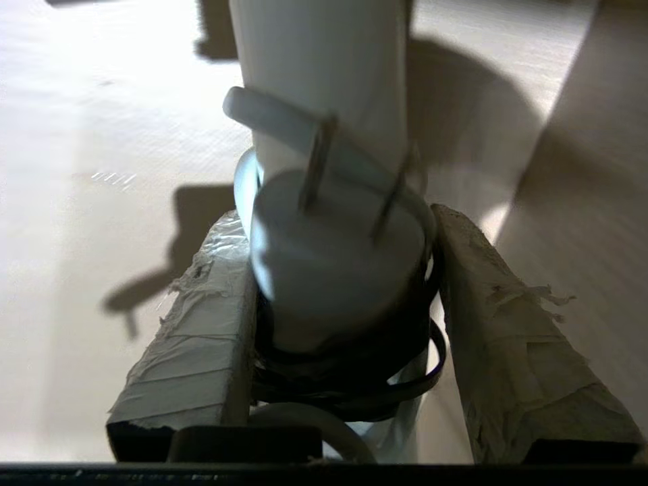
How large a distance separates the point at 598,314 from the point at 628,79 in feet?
0.340

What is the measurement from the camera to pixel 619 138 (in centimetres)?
19.5

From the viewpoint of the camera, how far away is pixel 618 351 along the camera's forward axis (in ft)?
0.614

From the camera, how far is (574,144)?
8.72 inches

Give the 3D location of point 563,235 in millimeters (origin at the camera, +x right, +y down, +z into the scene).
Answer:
(121, -4, 224)

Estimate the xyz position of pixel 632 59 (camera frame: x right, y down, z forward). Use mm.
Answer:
(133, -79, 193)

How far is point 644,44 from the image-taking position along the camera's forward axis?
187 millimetres

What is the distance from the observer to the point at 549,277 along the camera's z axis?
9.02 inches

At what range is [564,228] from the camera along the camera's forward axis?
0.732 ft

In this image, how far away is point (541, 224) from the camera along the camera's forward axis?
23.9 cm

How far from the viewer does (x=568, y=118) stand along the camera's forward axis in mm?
224

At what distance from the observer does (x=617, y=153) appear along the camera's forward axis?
195mm

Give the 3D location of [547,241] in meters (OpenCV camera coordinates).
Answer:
(0.118, 0.000, 0.234)
